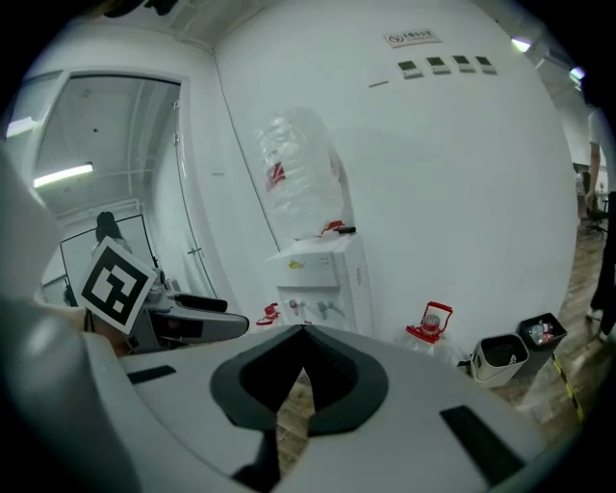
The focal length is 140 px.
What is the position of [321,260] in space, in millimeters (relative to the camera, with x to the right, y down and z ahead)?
(38, 31, 388)

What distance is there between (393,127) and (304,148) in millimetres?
371

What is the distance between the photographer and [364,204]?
1.792 feet

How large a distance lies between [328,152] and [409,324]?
812mm

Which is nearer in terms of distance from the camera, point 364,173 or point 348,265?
point 348,265

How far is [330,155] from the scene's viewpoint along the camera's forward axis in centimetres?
43.6

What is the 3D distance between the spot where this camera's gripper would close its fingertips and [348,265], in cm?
30.4

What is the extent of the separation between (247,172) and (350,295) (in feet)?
2.738

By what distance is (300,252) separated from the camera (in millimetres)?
431

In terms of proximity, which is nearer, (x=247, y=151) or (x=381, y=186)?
(x=381, y=186)

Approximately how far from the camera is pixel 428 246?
1.527 ft

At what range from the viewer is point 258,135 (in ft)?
1.375

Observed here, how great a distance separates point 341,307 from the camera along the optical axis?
16.76 inches

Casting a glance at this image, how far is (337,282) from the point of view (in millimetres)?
384

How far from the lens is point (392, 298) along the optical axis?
1.914 feet

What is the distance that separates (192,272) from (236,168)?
177.9 centimetres

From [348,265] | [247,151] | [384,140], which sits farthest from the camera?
[247,151]

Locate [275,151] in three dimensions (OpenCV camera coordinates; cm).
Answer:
(-9.8, -29.9, 39.1)

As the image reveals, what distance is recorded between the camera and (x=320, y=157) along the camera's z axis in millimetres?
401

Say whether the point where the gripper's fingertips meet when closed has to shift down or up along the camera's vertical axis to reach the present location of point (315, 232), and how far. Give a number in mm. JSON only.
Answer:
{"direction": "up", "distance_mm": 104}

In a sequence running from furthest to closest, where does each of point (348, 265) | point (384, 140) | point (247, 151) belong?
point (247, 151), point (384, 140), point (348, 265)

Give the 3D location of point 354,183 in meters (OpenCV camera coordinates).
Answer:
(0.189, -0.264, 0.539)

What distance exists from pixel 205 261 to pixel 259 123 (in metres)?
0.734

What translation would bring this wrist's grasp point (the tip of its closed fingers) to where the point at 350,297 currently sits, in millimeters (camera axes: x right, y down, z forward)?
(127, 80, 279)

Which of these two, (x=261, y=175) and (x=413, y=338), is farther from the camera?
(x=261, y=175)

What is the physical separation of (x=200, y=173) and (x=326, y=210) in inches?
33.42

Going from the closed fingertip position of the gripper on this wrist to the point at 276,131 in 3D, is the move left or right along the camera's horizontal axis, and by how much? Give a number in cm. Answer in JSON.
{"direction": "left", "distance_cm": 8.8}
